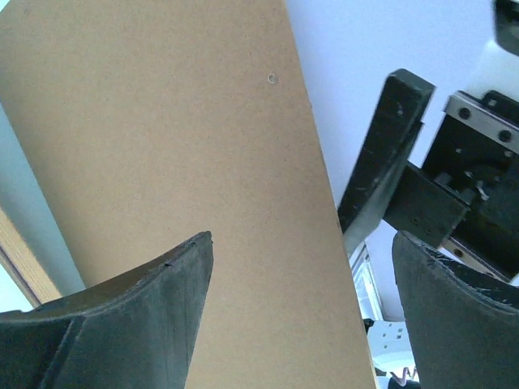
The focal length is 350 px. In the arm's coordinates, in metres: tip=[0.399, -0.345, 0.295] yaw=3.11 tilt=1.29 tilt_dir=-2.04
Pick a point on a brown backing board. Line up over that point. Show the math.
Brown backing board: pixel (169, 142)
Going straight down, the gripper lands at: (38, 250)
Gap right in the picture: about -0.013 m, after correcting for the viewing angle (in raw pixels, the point is right of the landing spot)
Gap up in the picture: about 0.056 m
Picture right, in the arm's axes = (cos(yaw), sin(yaw)) = (cos(3.11), sin(3.11)) = (-1.000, 0.032)
Picture up, in the arm's axes = (-sin(yaw), cos(yaw)) = (-0.032, -1.000)
Move = gap right * picture right + gap up * picture up = -0.013 * (-1.000, 0.032) + 0.056 * (-0.032, -1.000) = (0.011, -0.056) m
Target = tip + move = (0.399, -0.345) + (0.011, -0.056) = (0.410, -0.401) m
Length of the move = sqrt(0.011^2 + (-0.056)^2) = 0.057 m
Lined up to begin with (within 0.02 m)? 0.057 >= 0.02, so no
